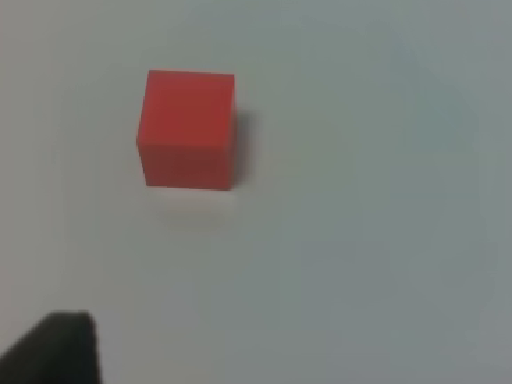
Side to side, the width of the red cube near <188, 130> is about 44mm.
